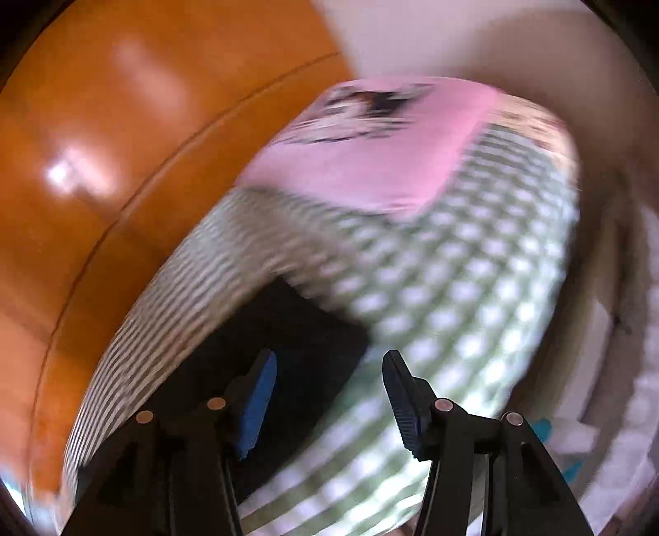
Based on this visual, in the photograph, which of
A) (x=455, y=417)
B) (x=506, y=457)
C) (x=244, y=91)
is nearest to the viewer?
(x=506, y=457)

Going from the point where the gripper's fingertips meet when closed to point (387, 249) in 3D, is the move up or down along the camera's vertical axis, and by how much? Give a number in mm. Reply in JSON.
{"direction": "up", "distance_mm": 71}

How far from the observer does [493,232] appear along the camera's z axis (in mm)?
207

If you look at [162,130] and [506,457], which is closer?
[506,457]

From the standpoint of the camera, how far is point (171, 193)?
466 mm

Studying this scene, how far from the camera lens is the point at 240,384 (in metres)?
0.090

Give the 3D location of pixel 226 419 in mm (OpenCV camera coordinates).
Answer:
(-34, 45, 72)

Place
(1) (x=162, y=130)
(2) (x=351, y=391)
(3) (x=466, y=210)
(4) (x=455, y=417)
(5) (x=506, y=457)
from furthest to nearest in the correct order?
(1) (x=162, y=130) → (3) (x=466, y=210) → (2) (x=351, y=391) → (4) (x=455, y=417) → (5) (x=506, y=457)

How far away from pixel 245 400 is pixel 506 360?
17.9cm

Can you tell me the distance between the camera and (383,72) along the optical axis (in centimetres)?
54.2

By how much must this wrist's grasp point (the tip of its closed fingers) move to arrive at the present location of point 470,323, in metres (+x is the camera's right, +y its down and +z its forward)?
(0.114, -0.006, 0.050)

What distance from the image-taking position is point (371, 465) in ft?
0.485

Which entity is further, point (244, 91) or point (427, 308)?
point (244, 91)

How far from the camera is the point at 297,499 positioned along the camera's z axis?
5.87 inches

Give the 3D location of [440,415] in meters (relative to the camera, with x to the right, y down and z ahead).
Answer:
(0.038, 0.043, 0.071)

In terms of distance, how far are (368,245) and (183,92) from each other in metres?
0.536

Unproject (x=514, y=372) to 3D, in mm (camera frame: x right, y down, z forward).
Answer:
(138, 65, 143)

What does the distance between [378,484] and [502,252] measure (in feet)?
0.722

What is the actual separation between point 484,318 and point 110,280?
0.688m

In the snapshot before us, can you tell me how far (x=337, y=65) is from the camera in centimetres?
54.1

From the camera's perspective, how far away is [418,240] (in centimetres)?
23.2

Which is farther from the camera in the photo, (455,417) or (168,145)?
(168,145)

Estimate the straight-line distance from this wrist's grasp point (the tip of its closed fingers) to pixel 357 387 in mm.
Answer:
76

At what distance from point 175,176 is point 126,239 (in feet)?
0.595

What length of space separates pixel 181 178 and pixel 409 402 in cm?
59.6

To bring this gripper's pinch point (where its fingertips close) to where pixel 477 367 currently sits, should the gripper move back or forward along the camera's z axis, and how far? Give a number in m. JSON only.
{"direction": "forward", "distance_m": 0.028}

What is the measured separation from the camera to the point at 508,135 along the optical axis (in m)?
0.267
